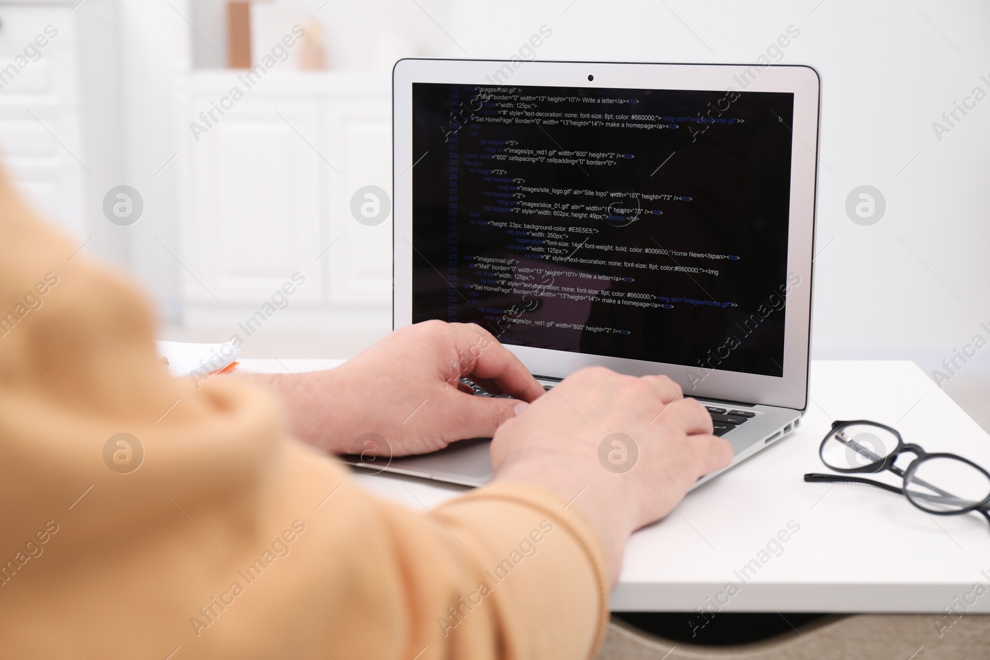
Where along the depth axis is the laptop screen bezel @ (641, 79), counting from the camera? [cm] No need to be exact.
~99 centimetres
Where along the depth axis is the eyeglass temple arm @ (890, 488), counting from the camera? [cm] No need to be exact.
~85 centimetres
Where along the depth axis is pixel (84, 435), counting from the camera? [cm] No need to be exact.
~53 centimetres
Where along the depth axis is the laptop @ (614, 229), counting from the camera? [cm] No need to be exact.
~100 centimetres
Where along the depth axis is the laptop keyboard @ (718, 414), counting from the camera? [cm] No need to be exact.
~97 centimetres
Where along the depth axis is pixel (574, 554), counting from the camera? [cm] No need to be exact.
~70 centimetres
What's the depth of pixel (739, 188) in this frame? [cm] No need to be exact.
~96 centimetres
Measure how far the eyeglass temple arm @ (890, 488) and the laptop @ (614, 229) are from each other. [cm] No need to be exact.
~29 centimetres
